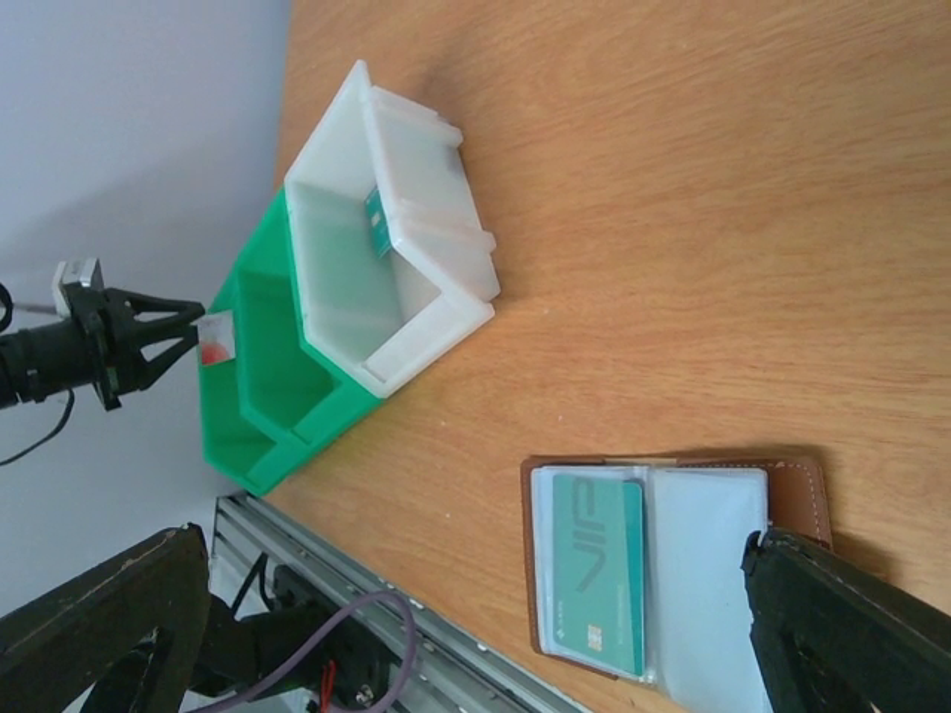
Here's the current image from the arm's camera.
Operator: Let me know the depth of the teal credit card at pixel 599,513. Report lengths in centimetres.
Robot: 28.0 centimetres
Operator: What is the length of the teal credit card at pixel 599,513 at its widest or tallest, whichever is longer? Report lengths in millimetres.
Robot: 86 millimetres
